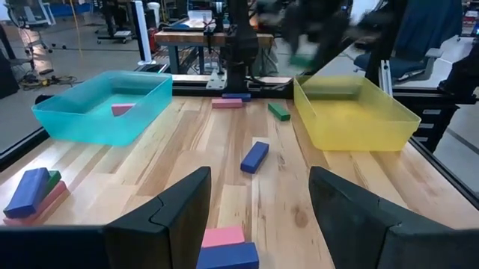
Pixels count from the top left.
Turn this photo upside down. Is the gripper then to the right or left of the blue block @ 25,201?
Left.
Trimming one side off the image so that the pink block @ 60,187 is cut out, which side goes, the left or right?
Left.
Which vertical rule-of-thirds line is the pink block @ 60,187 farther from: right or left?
Right.
